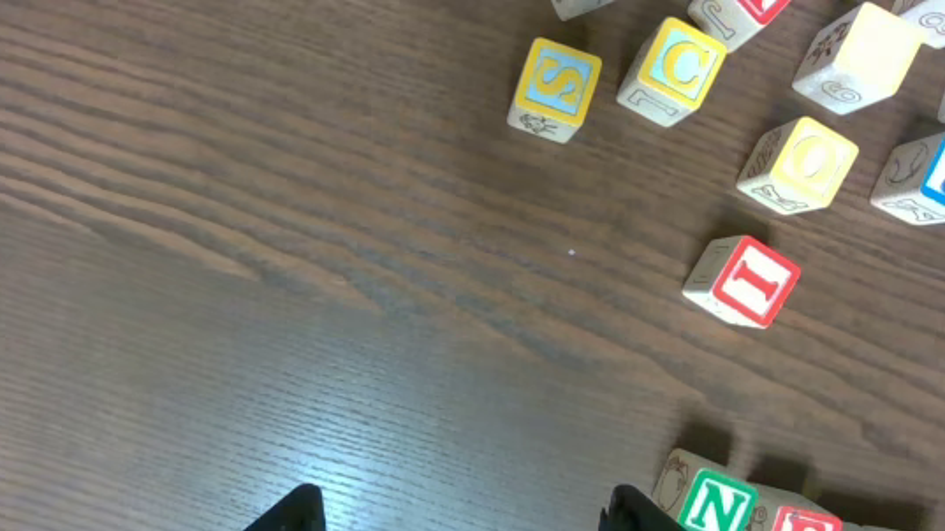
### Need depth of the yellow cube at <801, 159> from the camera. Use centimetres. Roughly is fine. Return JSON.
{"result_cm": 24}

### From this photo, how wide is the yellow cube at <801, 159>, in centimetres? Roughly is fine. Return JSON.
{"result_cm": 4}

